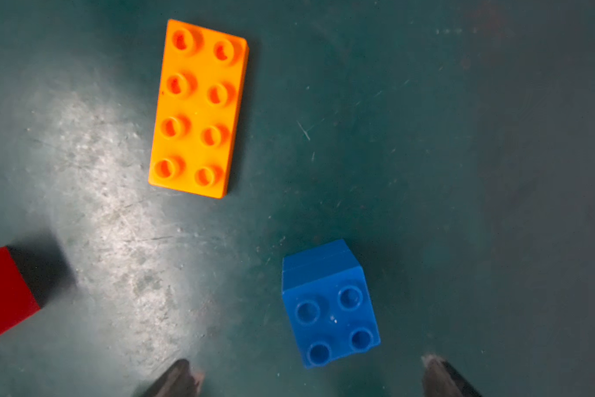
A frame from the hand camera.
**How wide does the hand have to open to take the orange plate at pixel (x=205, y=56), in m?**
I'd say 0.033 meters.

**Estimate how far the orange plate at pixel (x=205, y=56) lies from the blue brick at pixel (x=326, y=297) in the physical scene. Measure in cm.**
They're about 10.5 centimeters apart.

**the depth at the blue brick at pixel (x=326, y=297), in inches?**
Estimated at 4.4 inches.

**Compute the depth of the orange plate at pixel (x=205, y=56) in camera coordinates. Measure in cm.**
Roughly 12.3 centimeters.

